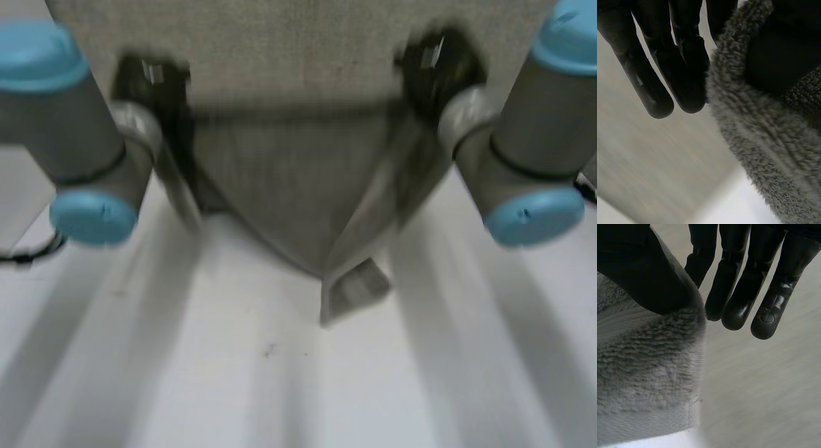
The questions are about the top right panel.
What's the range from the camera to pixel [614, 68]?
51.4 centimetres
How far is pixel [599, 184] from pixel [659, 147]?
19.1 centimetres
How much distance lies between pixel [616, 105] and pixel [614, 68], point to point?
9.4 centimetres
what's the real distance pixel [643, 113] to pixel [611, 125]
8.8 centimetres
What distance separates pixel [659, 147] from the camera?
54.9 centimetres
